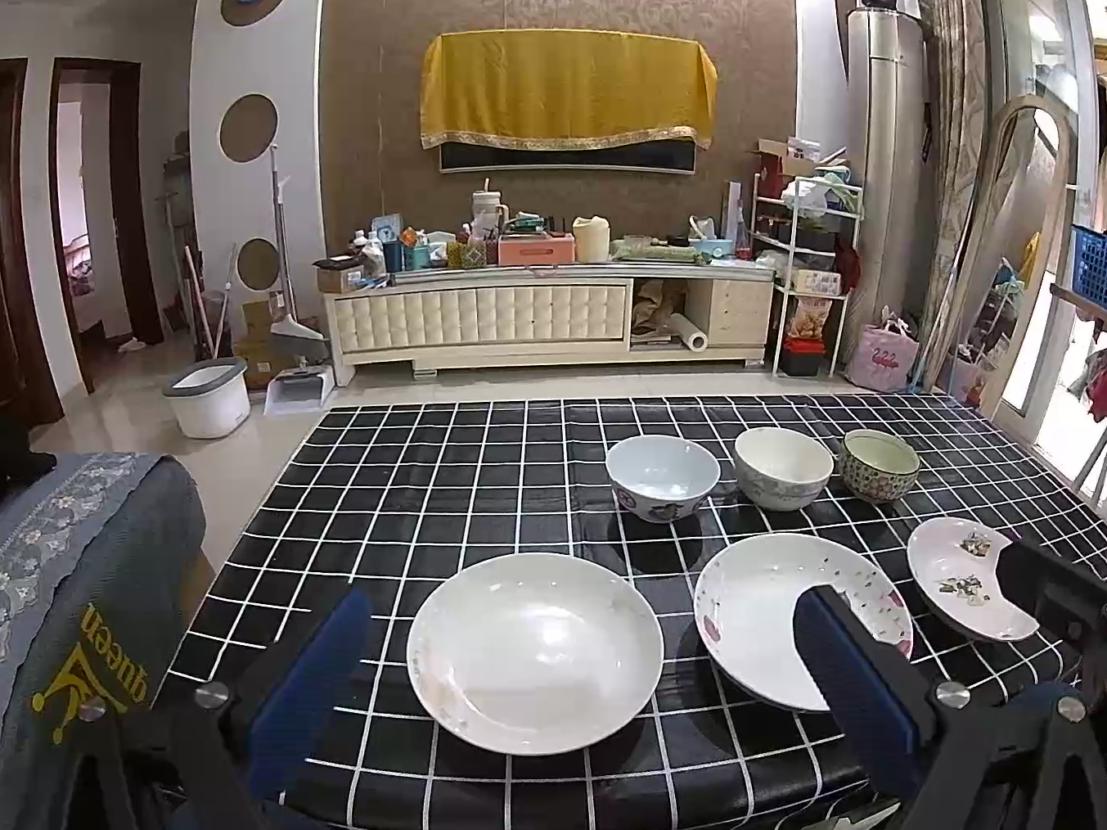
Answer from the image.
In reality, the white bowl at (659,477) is 4.2 inches wide.
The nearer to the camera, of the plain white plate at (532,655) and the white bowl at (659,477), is the plain white plate.
